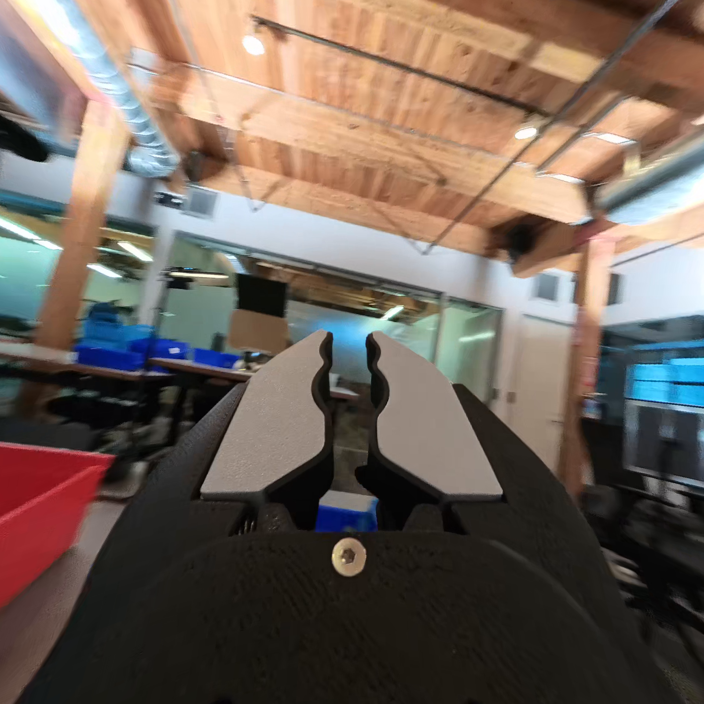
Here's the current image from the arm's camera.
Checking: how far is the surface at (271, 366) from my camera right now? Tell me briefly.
The surface at (271, 366) lies at roughly 0.3 feet from the camera.
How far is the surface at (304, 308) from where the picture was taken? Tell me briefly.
Seen from the camera, the surface at (304, 308) lies at a depth of 13.2 feet.
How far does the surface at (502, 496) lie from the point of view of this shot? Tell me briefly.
From where the picture was taken, the surface at (502, 496) is about 0.2 feet away.
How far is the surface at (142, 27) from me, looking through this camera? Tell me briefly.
The z-distance from the camera to the surface at (142, 27) is 7.9 feet.
